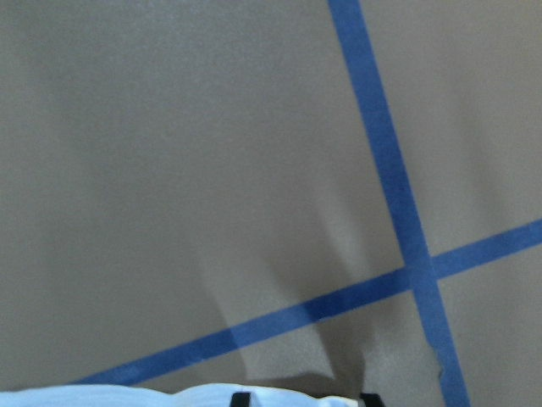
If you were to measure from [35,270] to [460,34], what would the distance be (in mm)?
175

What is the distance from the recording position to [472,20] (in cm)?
13.5

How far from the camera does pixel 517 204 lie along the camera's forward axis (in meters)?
0.149

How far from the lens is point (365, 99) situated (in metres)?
0.138

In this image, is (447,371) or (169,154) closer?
(169,154)

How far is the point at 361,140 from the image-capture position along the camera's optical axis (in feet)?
0.463

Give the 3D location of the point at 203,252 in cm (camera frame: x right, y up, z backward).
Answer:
(-2.6, -1.9, -14.7)

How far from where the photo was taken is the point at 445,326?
6.23 inches

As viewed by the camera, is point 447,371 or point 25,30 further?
point 447,371

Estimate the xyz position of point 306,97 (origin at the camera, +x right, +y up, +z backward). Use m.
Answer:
(0.012, 0.037, -0.137)

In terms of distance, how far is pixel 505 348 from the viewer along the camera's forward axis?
16.2cm

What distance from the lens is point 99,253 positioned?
0.146 meters

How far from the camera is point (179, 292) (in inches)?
5.91

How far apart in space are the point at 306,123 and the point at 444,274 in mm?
80

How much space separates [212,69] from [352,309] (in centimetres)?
10.4

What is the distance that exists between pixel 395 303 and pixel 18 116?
0.154m

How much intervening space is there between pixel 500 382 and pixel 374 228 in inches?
3.56

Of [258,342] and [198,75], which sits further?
[258,342]

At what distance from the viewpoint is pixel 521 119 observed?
142mm

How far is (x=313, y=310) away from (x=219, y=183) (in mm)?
62

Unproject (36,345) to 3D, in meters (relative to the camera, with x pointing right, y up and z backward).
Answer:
(-0.092, -0.056, -0.152)
